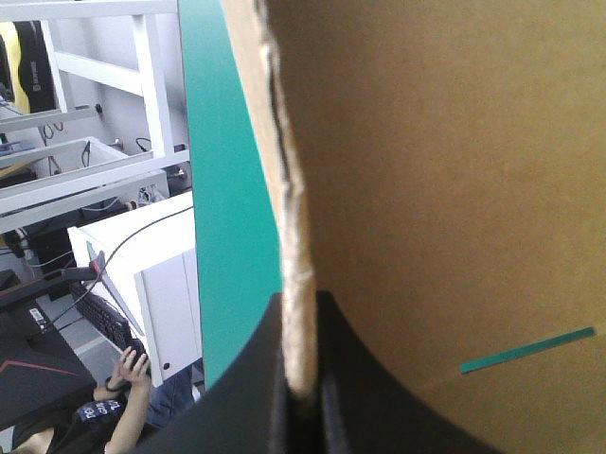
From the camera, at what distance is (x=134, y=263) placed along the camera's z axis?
1337 millimetres

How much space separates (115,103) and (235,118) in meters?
2.123

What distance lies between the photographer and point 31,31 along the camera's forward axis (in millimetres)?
2371

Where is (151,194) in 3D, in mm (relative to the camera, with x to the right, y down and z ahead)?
(-654, -41, 2073)

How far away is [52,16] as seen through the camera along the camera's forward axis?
145.3 cm

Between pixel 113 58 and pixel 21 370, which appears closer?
pixel 21 370

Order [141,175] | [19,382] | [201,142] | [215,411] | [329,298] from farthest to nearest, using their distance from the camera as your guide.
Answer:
[141,175] > [19,382] > [201,142] > [329,298] > [215,411]

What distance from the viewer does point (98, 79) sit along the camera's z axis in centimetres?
207.4

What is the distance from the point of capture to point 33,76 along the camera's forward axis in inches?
99.16

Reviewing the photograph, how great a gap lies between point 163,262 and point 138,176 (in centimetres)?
71.2

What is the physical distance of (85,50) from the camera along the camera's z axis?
87.79 inches

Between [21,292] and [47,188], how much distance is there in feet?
1.435

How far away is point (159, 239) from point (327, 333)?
1432 mm

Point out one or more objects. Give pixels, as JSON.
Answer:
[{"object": "board", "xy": [446, 189]}]

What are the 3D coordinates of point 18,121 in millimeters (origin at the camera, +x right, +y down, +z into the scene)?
(-1379, -404, 2326)

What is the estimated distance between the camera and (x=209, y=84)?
0.395 metres

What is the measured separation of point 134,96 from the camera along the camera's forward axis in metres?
2.129

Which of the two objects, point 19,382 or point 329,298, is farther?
point 19,382
